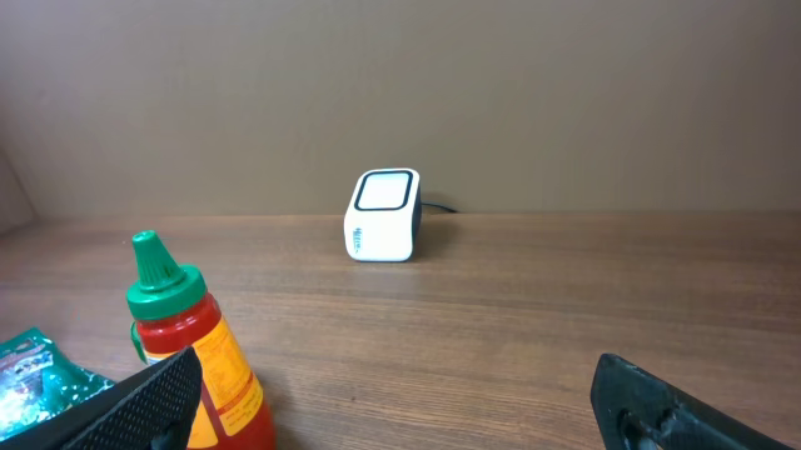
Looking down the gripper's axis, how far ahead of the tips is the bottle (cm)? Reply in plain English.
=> That'd be 10.5 cm.
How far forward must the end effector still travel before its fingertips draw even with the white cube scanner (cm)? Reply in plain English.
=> 41.0 cm or so.
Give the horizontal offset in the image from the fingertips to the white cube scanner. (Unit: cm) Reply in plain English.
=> 1.8 cm left, more or less.
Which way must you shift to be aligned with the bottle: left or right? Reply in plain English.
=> My answer: left.
